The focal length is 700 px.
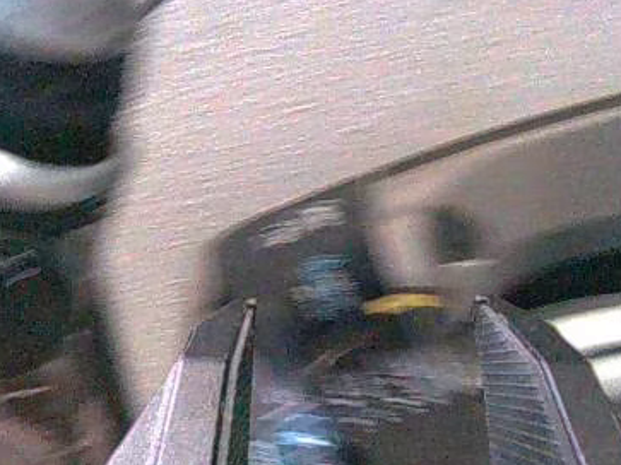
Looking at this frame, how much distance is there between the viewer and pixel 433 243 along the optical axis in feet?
1.29

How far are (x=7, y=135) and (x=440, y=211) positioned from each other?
26.0cm

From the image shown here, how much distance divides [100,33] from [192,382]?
16.2 centimetres

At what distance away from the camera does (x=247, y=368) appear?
3.48 inches

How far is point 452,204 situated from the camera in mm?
422

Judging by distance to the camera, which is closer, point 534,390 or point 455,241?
point 534,390

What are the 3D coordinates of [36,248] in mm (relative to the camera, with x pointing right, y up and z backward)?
(-100, -6, -250)

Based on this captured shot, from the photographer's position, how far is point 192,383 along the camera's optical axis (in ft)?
0.27

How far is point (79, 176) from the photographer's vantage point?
24.7 centimetres

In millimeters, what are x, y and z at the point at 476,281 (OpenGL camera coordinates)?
(98, -28, -407)

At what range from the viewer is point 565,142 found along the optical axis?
1.458 feet

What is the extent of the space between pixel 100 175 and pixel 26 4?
0.228ft

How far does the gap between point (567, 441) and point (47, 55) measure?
0.19 m

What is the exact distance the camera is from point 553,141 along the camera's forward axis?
0.44 m

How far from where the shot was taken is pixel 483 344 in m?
0.11

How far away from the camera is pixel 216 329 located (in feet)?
0.31

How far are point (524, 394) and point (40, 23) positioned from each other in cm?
18.1

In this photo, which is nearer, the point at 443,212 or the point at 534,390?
the point at 534,390

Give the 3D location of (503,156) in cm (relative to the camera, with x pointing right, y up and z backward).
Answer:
(12.2, 4.8, -43.8)

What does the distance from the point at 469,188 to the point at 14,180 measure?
0.912 feet
